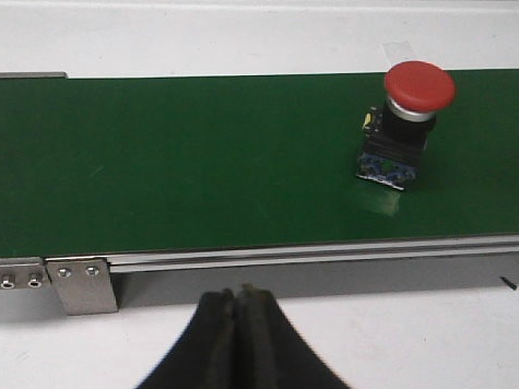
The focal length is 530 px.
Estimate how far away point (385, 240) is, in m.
0.322
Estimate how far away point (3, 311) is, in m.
0.354
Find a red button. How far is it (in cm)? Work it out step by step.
Pixel: (417, 85)
Edge pixels: (385, 86), (455, 86)
Apparent span = 455 - 385 = 70 px
Actual span ≈ 3.9 cm
Depth = focal length · actual span / apparent span = 530 · 3.9 / 70 = 29.5 cm
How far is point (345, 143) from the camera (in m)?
0.366
